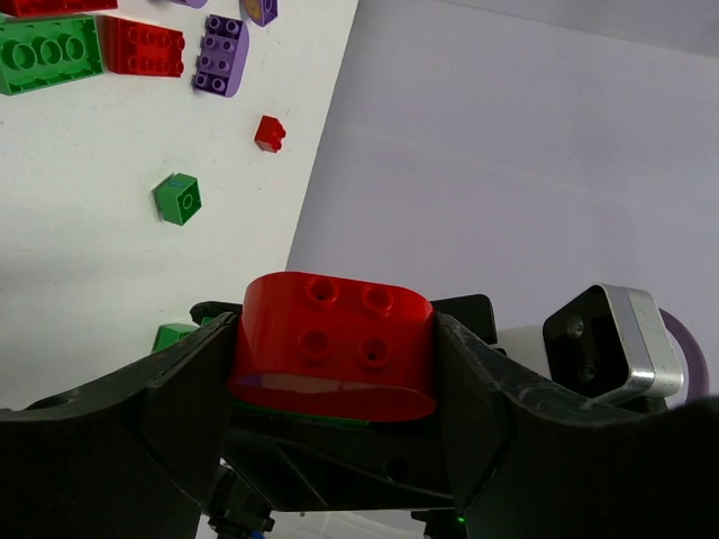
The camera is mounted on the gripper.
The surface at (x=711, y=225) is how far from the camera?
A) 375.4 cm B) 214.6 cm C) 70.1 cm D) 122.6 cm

C

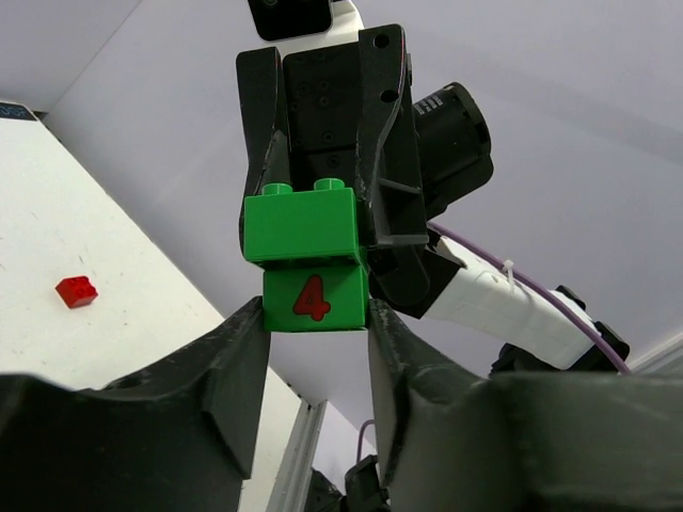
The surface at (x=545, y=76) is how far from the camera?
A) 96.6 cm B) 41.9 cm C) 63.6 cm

C

